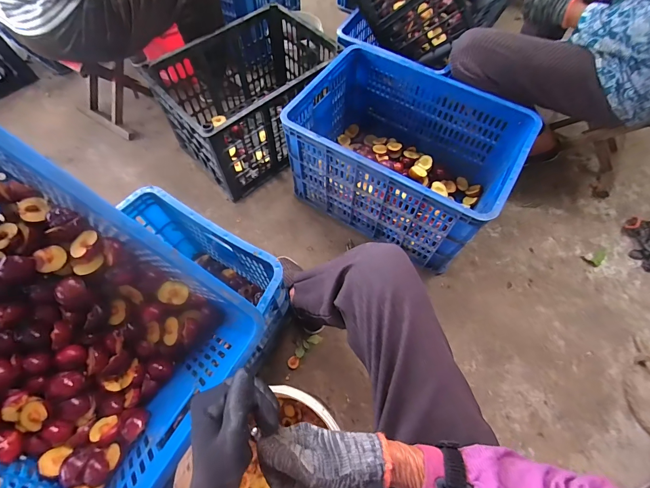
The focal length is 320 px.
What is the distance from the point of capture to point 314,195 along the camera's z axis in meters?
0.958

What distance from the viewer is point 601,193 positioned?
100.4 cm

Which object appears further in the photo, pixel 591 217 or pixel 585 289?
pixel 591 217

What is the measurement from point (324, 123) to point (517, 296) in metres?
0.740

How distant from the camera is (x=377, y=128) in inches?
42.60

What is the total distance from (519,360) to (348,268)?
612 mm

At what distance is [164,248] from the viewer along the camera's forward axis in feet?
1.354

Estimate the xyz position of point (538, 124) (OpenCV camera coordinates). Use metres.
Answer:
(0.508, -0.284, 0.751)

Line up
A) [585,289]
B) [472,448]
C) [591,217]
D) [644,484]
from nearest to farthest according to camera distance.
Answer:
[472,448] < [644,484] < [585,289] < [591,217]

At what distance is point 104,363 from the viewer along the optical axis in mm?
526

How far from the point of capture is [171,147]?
3.558 ft

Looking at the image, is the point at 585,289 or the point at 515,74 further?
the point at 585,289

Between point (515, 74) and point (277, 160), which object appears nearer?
point (515, 74)

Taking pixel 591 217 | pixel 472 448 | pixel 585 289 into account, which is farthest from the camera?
pixel 591 217

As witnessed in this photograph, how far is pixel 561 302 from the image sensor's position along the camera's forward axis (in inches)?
33.56

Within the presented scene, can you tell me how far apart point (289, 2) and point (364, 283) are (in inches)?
52.92

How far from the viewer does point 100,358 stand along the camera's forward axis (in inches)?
20.56

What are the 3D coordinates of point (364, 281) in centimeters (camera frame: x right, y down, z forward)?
(5.4, 5.3, 43.7)

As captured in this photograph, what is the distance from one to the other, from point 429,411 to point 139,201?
2.177 feet

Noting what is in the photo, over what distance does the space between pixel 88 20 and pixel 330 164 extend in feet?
2.380

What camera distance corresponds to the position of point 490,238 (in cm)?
95.2

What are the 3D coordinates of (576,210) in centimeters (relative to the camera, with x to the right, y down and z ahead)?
(77.7, -10.2, 97.2)

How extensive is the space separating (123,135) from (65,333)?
0.848m
